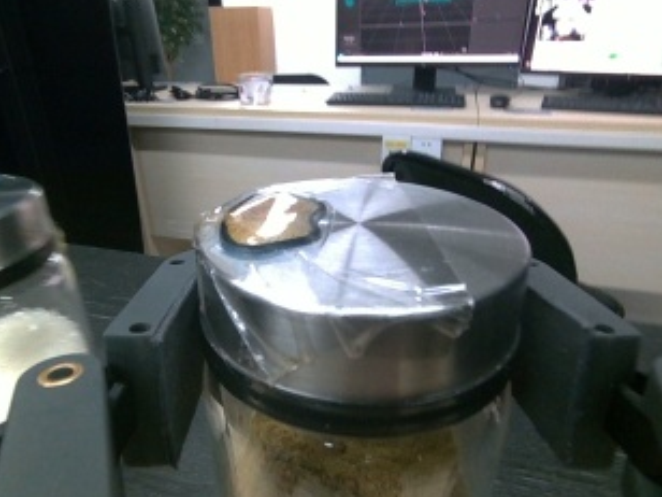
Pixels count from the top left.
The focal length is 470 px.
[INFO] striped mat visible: no
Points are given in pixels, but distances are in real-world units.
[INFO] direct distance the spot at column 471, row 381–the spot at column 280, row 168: 60.5 inches
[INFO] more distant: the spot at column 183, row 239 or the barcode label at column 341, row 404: can't see any barcode label
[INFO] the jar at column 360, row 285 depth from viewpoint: 2.8 inches
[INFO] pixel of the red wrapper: no red wrapper visible
